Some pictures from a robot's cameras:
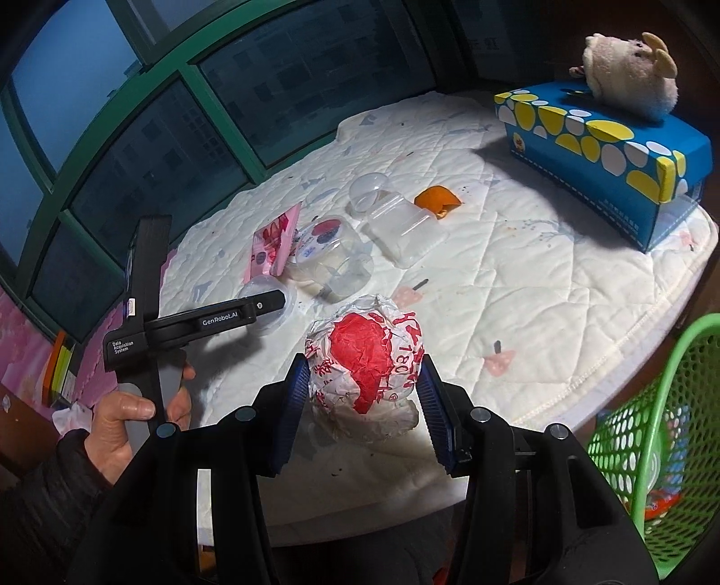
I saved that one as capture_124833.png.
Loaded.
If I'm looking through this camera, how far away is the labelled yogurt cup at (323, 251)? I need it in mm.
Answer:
approximately 286 millimeters
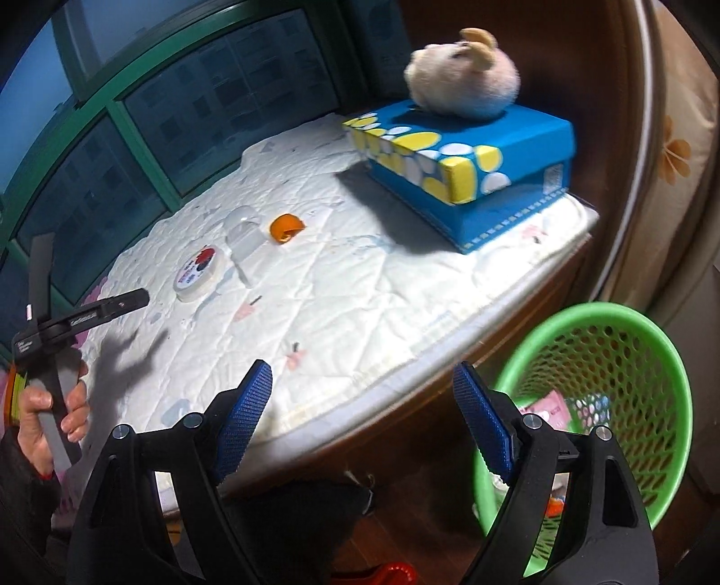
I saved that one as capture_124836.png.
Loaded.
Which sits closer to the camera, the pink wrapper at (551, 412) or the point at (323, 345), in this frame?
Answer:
the point at (323, 345)
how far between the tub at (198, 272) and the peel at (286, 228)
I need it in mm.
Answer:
approximately 136 millimeters
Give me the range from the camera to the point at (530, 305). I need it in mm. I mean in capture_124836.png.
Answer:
approximately 226 millimeters
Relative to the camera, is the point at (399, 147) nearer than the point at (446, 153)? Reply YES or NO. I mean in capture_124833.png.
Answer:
NO
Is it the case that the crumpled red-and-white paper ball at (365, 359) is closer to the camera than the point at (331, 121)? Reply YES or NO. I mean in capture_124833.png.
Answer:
YES
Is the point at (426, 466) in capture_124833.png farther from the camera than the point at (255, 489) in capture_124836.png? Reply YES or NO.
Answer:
NO
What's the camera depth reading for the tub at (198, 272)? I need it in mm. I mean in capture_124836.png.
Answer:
approximately 320 millimeters
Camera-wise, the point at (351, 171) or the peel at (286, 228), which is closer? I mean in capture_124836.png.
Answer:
the peel at (286, 228)
